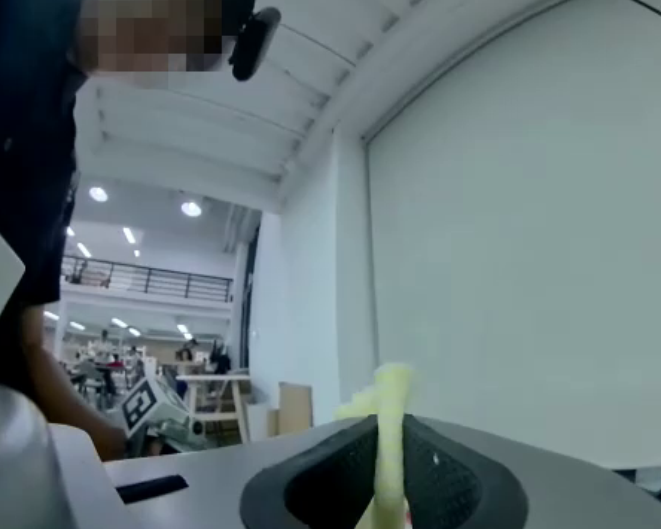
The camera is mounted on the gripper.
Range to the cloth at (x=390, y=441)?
It's about 8.0 cm away.
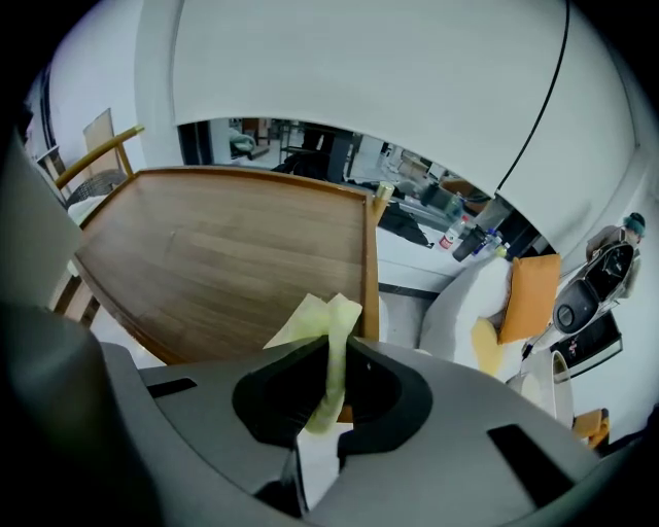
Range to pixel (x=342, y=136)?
It's about 54.5 cm away.
